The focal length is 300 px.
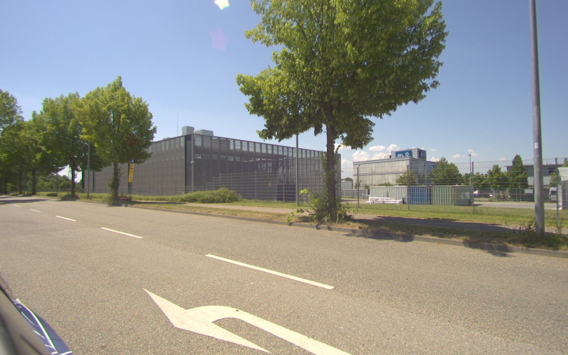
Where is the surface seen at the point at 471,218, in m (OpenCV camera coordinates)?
(6.53, 1.39, 10.65)

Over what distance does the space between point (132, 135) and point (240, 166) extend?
22.3 meters

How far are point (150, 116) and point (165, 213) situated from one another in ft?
34.5

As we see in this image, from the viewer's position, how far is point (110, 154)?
2113 cm

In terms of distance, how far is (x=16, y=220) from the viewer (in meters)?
12.8

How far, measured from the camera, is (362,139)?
35.8ft

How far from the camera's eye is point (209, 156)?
3759cm

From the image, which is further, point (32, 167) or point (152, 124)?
point (32, 167)

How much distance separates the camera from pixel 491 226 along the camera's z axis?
8.98 meters

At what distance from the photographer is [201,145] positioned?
3686 centimetres

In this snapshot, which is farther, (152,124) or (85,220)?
(152,124)

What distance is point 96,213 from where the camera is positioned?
14920mm

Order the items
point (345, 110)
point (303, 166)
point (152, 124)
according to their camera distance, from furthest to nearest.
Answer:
point (303, 166) > point (152, 124) > point (345, 110)

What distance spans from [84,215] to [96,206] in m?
6.53

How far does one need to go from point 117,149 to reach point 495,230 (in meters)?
21.5

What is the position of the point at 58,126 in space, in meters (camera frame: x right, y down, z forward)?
(-20.21, -4.49, 27.13)

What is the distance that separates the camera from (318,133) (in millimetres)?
11066

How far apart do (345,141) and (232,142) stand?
100.0ft

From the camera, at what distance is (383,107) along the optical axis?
8794 millimetres

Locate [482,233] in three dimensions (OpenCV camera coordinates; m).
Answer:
(4.56, 1.26, 7.02)

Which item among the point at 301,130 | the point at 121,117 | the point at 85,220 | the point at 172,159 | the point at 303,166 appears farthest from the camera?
the point at 303,166

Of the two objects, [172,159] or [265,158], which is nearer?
[172,159]

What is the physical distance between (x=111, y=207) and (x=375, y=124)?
16487 mm
